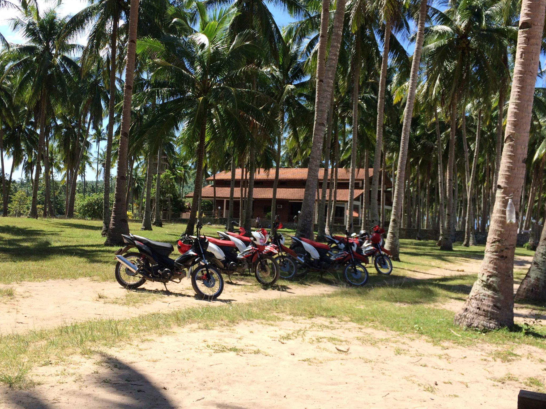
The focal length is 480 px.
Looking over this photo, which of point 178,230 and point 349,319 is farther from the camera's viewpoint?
point 178,230

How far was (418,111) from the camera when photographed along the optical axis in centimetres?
2792

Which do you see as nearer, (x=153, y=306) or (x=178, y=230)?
(x=153, y=306)

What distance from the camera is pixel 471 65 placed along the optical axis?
2266cm

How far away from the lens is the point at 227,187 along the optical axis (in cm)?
4852

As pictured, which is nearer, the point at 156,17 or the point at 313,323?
the point at 313,323

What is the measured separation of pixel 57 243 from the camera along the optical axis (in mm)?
15476

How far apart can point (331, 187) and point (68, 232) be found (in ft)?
66.9

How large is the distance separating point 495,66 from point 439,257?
379 inches

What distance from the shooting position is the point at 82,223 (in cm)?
2729

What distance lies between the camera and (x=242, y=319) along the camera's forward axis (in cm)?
690

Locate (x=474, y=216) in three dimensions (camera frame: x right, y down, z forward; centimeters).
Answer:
(2182, 124, 5283)

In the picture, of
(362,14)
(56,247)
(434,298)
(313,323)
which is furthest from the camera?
(362,14)

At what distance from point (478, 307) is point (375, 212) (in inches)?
477

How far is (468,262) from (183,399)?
18.1m

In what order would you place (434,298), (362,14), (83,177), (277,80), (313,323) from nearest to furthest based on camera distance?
(313,323) < (434,298) < (362,14) < (277,80) < (83,177)

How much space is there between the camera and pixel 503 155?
23.5 ft

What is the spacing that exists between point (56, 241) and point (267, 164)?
524 inches

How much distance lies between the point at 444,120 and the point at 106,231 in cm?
2113

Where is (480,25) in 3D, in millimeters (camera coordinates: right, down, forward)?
(9478, -8208, 22245)

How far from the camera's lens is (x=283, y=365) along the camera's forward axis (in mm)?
4899

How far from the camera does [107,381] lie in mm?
4036

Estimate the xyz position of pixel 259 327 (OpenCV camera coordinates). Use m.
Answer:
(-0.19, 1.67, 6.48)
